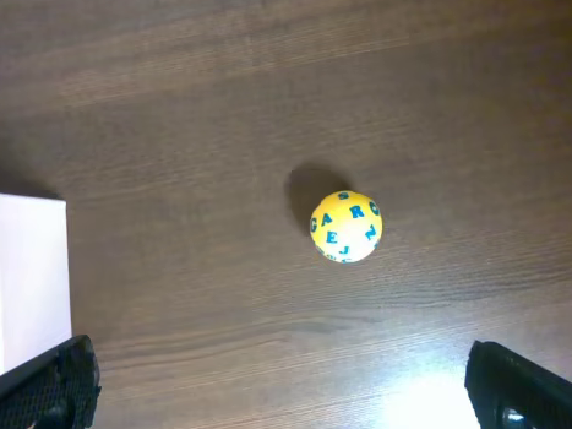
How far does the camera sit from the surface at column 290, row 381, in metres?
0.400
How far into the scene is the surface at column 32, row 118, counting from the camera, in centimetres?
40.1
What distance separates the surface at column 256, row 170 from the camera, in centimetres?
40.6
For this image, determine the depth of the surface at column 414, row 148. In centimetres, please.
41.2
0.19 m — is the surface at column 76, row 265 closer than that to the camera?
no
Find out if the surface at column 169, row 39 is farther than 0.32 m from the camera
yes
